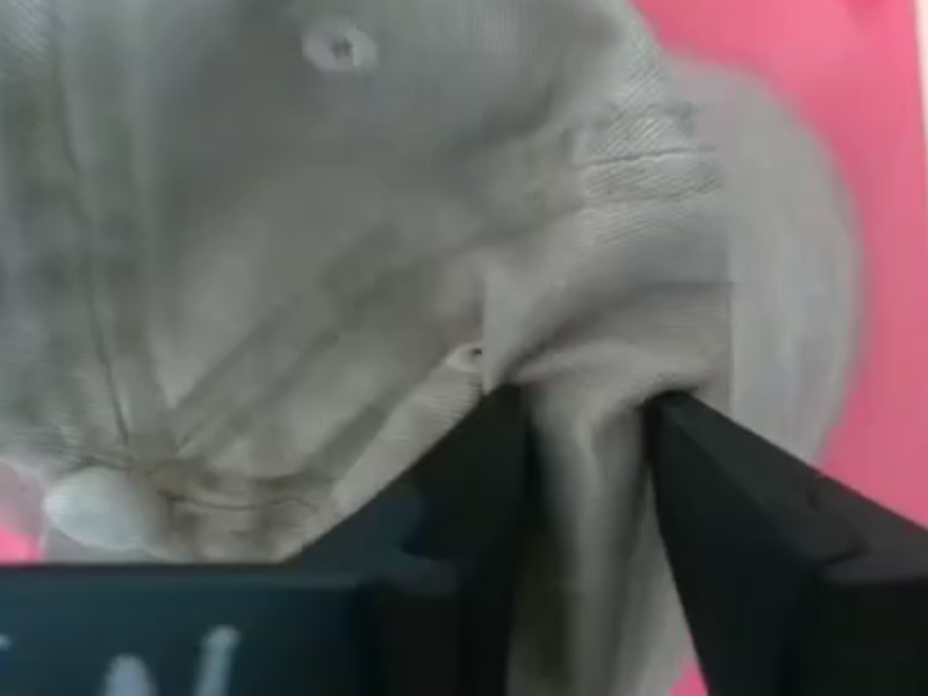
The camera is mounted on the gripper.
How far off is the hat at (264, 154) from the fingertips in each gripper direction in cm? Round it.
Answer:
5 to the left, 4 up, 3 forward
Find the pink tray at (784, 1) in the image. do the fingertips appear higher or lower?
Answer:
lower
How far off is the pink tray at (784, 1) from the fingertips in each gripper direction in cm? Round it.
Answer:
7 to the right, 7 up, 15 forward
